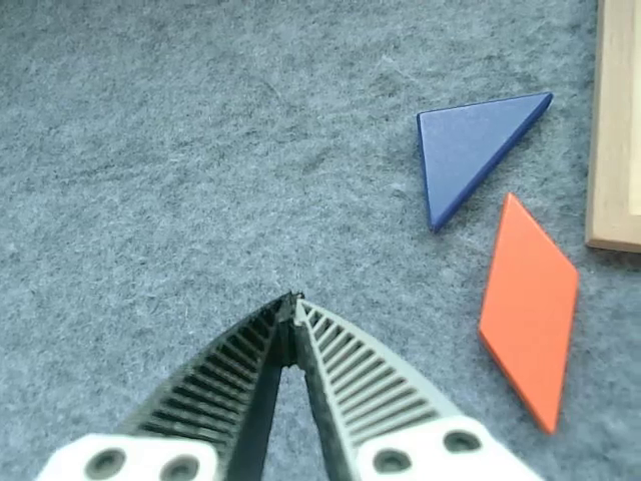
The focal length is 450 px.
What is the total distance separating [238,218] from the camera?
0.183 m

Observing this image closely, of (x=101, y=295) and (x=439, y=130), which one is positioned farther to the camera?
(x=101, y=295)

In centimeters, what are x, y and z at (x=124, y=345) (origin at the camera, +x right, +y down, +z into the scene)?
(-7.7, 4.1, 17.8)

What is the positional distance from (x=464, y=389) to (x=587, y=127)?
100mm

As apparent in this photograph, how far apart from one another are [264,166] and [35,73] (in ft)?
0.512

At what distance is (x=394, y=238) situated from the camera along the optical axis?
6.45 inches

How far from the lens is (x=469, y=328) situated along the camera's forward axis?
14.8 cm

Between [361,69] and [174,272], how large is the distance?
4.50 inches

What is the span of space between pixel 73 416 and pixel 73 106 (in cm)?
15.0

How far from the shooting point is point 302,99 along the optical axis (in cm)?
19.4

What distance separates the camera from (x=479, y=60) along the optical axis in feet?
0.586

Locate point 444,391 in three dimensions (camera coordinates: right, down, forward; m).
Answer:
(0.039, 0.048, 0.144)

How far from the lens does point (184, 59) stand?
8.70 inches

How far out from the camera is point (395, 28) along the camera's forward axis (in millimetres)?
194

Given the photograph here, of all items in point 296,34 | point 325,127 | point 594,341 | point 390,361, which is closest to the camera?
point 390,361

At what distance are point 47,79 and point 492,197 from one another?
0.765 feet

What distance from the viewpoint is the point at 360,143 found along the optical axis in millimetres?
180

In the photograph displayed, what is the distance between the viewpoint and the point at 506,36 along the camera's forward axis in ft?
0.588

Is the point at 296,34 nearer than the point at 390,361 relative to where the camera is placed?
No

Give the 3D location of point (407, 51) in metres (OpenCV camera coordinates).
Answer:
(0.036, -0.078, 0.189)

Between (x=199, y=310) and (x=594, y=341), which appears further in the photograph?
(x=199, y=310)

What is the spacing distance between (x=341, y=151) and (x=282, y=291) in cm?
6.0

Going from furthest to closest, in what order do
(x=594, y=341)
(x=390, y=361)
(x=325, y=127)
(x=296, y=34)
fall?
(x=296, y=34) > (x=325, y=127) > (x=594, y=341) > (x=390, y=361)
